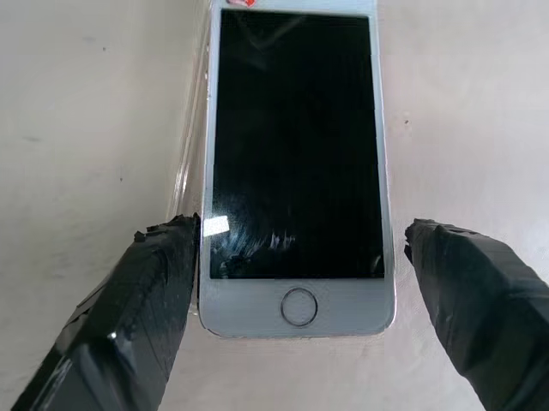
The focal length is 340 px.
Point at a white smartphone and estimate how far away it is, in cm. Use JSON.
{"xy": [298, 261], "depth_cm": 9.3}
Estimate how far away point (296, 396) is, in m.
0.105
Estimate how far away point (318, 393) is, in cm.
10.6
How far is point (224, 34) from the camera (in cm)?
10.4
